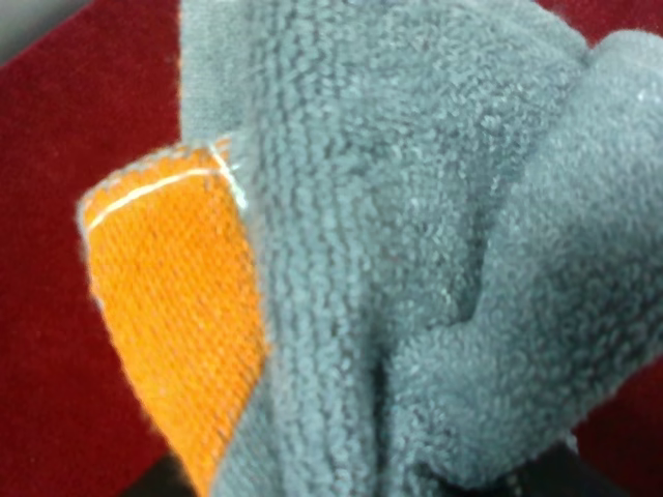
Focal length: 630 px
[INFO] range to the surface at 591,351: 7 cm
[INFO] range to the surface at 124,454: 19 cm
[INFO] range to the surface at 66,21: 25 cm
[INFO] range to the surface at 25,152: 23 cm
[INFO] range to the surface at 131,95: 24 cm
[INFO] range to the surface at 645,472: 20 cm
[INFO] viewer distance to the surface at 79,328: 21 cm
